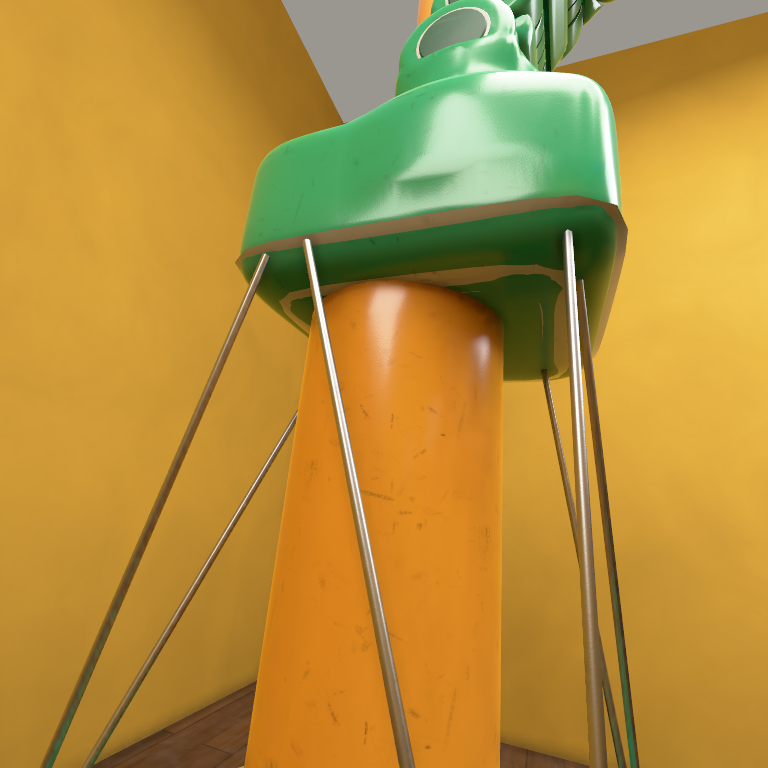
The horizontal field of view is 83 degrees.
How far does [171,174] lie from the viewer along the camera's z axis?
1135 millimetres

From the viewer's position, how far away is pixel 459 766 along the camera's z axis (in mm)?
236

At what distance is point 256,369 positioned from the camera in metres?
1.451

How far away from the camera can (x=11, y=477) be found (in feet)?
2.569

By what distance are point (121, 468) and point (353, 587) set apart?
0.942m

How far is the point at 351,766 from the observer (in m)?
0.225

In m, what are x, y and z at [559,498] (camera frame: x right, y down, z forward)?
(0.530, 0.346, 1.294)

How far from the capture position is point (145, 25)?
107.0 cm

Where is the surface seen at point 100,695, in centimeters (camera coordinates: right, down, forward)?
(-61.4, 67.5, 92.8)

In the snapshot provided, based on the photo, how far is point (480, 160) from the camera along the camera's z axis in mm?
270

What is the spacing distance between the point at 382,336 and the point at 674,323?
1382 mm

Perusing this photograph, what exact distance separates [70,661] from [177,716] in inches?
15.80

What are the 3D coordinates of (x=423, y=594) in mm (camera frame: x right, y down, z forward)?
(23, 123, 250)

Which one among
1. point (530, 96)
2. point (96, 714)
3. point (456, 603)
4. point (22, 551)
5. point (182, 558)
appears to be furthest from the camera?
point (182, 558)

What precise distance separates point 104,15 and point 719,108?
187.6 centimetres

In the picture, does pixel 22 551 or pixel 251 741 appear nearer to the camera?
pixel 251 741

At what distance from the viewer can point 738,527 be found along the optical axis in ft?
3.699

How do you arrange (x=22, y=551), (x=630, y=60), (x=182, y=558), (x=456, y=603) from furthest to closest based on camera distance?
1. (x=630, y=60)
2. (x=182, y=558)
3. (x=22, y=551)
4. (x=456, y=603)

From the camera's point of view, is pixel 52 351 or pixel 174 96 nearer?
pixel 52 351

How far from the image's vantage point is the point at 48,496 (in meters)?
0.840

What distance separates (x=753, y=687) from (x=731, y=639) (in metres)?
0.102

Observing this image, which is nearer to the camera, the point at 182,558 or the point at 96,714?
the point at 96,714

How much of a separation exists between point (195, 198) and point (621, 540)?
1.542 m
